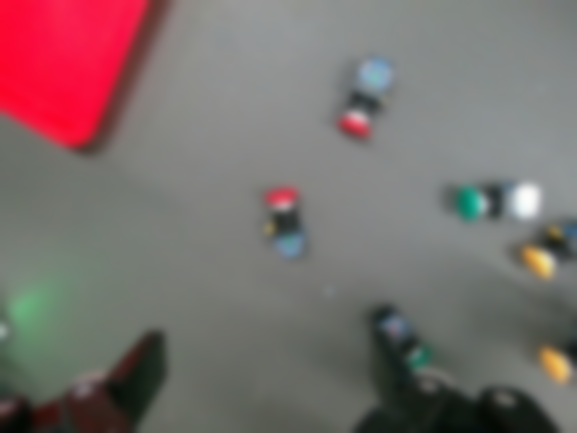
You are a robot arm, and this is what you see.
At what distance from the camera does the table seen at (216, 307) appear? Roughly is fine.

48 cm

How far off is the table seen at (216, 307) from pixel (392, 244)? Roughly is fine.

25 cm

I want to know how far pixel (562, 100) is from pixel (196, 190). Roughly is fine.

44 cm

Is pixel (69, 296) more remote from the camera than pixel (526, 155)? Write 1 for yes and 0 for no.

1

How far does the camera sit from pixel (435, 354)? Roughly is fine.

48 cm

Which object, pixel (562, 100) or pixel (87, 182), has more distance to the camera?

Pixel (87, 182)

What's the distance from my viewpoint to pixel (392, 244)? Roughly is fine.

44 cm

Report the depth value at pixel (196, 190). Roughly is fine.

44 cm

